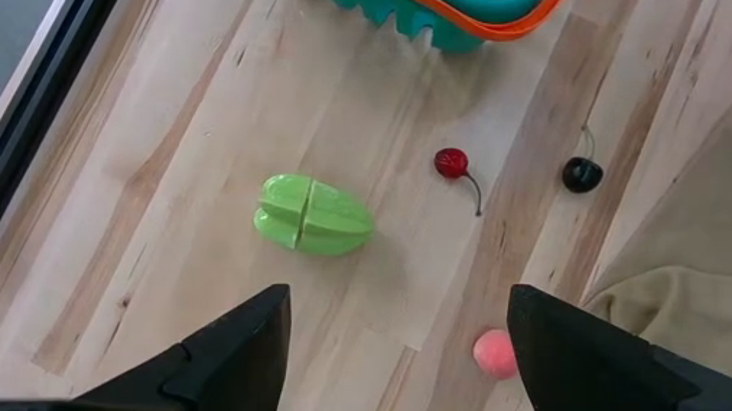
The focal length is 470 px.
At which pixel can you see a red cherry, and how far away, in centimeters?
(451, 165), 32.6 centimeters

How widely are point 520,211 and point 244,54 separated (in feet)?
0.768

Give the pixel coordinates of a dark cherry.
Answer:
(582,176)

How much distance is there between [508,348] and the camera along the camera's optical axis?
11.73 inches

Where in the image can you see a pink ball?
(494, 354)

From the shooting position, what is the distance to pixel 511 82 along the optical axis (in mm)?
349

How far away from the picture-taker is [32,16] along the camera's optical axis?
1.182 meters

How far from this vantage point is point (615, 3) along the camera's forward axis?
1.169 ft

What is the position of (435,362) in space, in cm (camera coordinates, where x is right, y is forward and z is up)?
(4.8, 32.1, -11.0)

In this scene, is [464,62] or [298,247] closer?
[298,247]

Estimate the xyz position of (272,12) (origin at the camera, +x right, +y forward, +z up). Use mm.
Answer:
(-71, 359, 146)

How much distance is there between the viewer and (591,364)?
74mm

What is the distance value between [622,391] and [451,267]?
26.5cm

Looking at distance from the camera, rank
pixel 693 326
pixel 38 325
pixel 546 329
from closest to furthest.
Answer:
pixel 546 329 → pixel 693 326 → pixel 38 325

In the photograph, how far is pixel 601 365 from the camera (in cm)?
7.2

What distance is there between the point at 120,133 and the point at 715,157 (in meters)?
0.437

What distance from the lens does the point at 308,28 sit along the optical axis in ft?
1.170

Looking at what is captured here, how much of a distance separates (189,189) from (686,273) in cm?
35.8

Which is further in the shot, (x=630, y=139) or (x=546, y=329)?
(x=630, y=139)

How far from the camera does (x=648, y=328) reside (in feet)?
1.005
